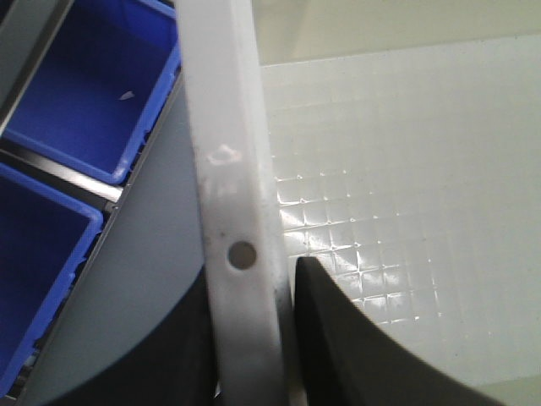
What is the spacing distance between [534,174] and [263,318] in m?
0.349

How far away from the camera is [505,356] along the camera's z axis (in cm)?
30.2

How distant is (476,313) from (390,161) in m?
0.119

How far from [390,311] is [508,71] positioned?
21.8 centimetres

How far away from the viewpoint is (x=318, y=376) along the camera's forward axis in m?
0.079

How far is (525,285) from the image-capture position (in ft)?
0.995

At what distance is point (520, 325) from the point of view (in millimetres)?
300

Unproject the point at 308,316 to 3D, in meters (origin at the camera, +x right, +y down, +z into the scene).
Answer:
(0.010, 0.028, 0.088)

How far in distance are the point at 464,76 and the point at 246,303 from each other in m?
0.309

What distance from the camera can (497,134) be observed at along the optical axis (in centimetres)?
32.6

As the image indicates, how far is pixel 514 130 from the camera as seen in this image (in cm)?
33.5

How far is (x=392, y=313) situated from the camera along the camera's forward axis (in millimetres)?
289

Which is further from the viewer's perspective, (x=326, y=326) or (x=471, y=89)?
(x=471, y=89)

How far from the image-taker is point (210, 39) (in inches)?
3.47

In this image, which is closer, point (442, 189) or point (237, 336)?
point (237, 336)

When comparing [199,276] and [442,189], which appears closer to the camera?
[199,276]

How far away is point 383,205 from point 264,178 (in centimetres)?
23.3

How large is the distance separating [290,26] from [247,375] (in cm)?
26.0

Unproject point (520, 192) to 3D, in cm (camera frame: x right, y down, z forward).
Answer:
(20.8, 0.7, 33.7)

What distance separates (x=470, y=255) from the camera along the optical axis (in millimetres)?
292

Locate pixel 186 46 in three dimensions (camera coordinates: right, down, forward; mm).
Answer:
(-16, -29, 88)
